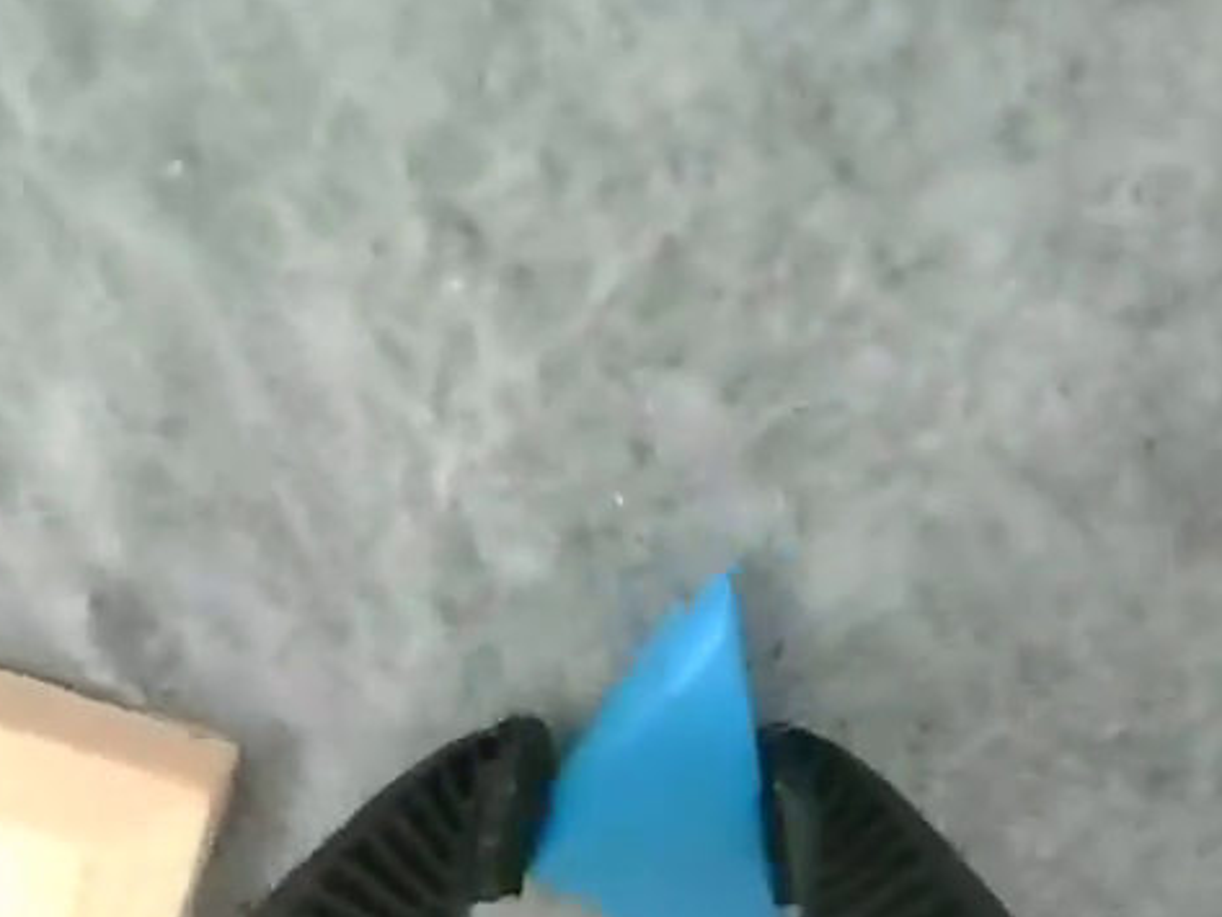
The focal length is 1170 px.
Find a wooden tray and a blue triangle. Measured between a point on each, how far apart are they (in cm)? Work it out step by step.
Wooden tray: at (40, 737), depth ≈ 11.6 cm
Blue triangle: at (665, 809), depth ≈ 12.0 cm
Difference across the image ≈ 6.2 cm
Depth difference = 12.0 - 11.6 = 0.4 cm
Distance = √(difference across the image² + depth difference²) = √(6.2² + 0.4²) = 6.2 cm
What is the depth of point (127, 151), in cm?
10.5
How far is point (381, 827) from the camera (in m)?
0.106
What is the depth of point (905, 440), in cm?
12.6
